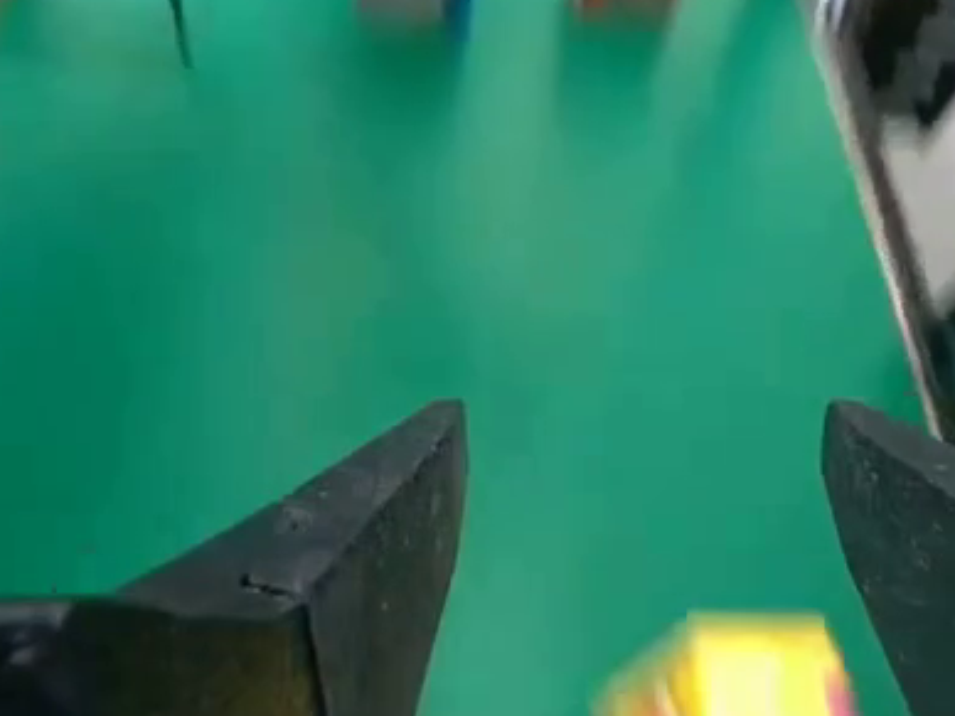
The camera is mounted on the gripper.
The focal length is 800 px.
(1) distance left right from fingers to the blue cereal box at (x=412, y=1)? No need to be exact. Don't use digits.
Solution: Eleven centimetres to the left
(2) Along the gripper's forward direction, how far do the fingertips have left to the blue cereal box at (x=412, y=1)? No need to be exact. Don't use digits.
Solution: Forty-three centimetres
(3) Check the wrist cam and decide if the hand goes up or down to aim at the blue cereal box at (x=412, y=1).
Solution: Up
